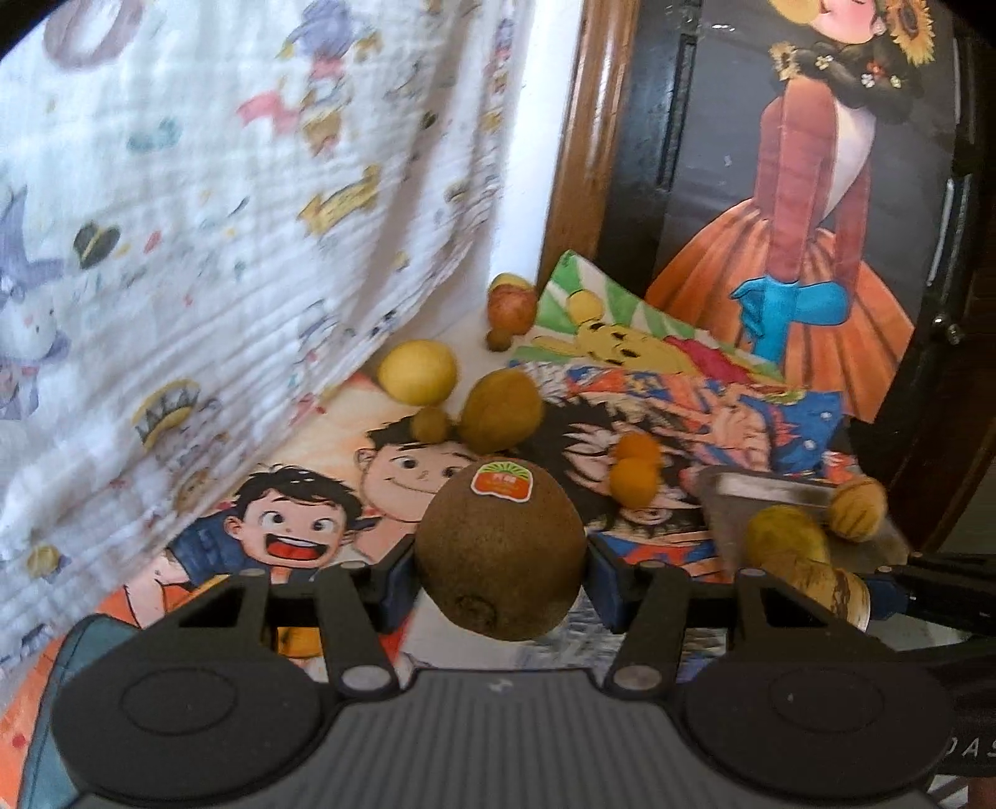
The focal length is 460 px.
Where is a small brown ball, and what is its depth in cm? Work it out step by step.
Position in the image: (430, 425)
Endpoints: (411, 425), (452, 425)
Size in the image = 452 - 411 = 41 px
Real size: about 2.9 cm
Depth = focal length * real size / size in the image = 460 * 2.9 / 41 = 32.5 cm
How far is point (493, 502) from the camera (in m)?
0.127
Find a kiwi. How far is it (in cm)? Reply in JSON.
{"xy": [499, 540], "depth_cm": 12.0}
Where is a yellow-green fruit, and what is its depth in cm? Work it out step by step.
Position in the image: (416, 374)
Endpoints: (378, 373), (457, 373)
Size in the image = 457 - 378 = 79 px
Real size: about 6.2 cm
Depth = focal length * real size / size in the image = 460 * 6.2 / 79 = 36.1 cm
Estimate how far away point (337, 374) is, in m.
0.289
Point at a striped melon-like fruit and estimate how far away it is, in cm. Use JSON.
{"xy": [859, 506], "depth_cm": 27.0}
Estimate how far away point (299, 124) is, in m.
0.159
